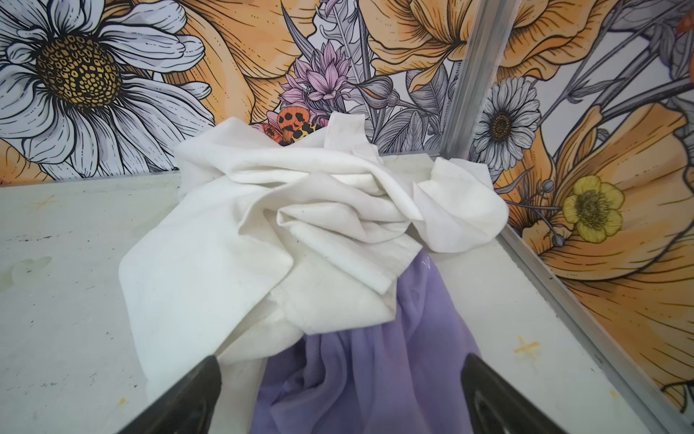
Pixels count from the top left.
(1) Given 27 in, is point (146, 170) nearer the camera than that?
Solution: Yes
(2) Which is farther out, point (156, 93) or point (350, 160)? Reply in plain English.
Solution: Comparing how far point (156, 93) and point (350, 160) are from the camera, the farther is point (156, 93).
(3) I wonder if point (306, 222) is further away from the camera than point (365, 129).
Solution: No
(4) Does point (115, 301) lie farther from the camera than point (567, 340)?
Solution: Yes
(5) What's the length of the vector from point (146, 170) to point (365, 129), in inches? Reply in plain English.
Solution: distance from point (146, 170) to point (365, 129) is roughly 15.4 in
